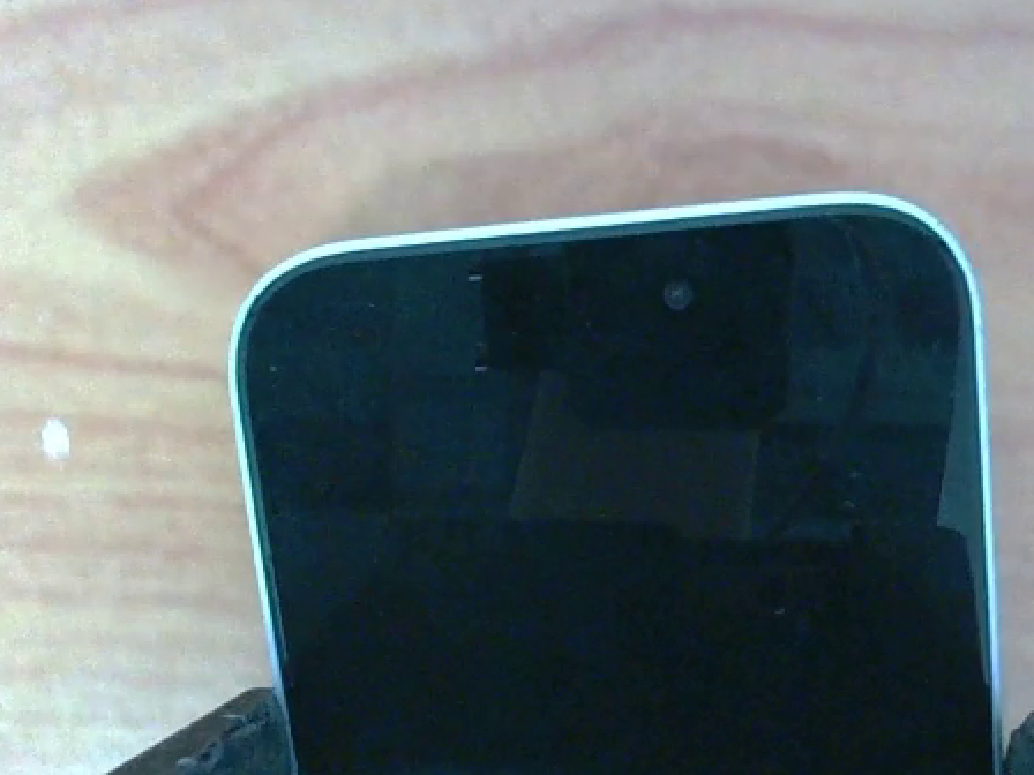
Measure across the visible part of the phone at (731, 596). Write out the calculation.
True size ~ 7.0 cm
Endpoints: (265, 618), (994, 585)
Apparent size = sqrt((994 - 265)**2 + (618 - 585)**2) = 730 px
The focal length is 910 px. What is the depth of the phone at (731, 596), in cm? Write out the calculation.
Distance from the camera = focal length * true size / apparent size = 910 * 7.0 / 730 = 8.7 cm
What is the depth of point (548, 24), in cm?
9.1
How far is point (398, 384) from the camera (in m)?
0.085
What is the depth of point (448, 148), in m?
0.092
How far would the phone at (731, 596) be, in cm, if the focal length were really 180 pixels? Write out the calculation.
Distance from the camera = focal length * true size / apparent size = 180 * 7.0 / 730 = 1.7 cm
